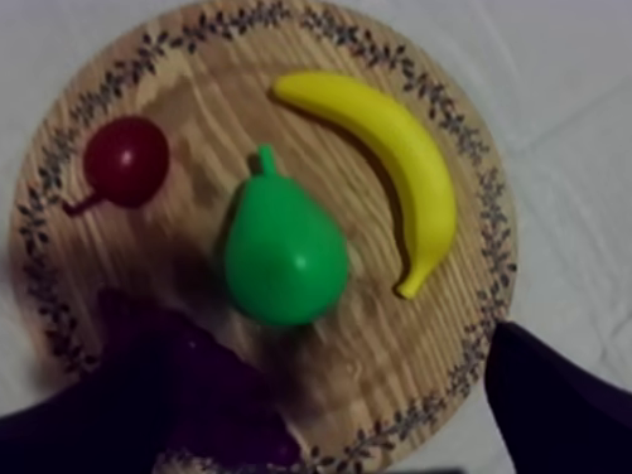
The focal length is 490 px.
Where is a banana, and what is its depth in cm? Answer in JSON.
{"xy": [389, 158], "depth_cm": 28.8}
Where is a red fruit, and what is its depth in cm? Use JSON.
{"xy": [126, 159], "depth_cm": 23.8}
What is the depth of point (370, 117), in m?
0.279
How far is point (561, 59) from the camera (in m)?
0.364
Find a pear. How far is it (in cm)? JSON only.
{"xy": [280, 252], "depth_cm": 24.0}
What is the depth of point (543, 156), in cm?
34.8
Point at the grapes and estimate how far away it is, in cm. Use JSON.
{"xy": [201, 390], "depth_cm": 23.5}
